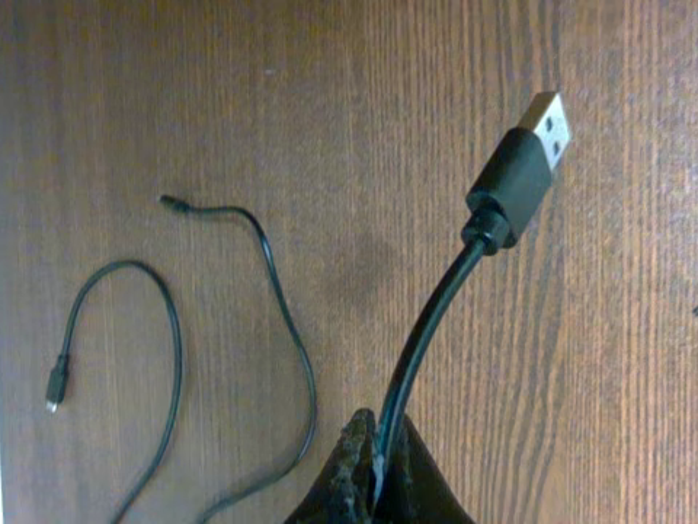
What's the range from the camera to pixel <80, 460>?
339 mm.

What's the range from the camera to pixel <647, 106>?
165 mm.

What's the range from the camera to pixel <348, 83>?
226 mm.

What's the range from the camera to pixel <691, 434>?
162 mm.

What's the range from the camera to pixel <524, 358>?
190 mm.

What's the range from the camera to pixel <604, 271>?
174 mm.

